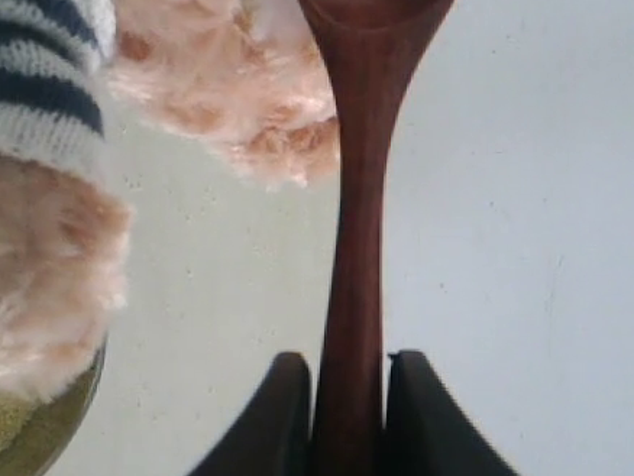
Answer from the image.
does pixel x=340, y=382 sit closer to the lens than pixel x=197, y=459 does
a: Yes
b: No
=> a
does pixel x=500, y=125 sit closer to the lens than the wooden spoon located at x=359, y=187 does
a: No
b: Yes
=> a
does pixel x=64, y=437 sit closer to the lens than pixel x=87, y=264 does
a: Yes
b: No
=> b
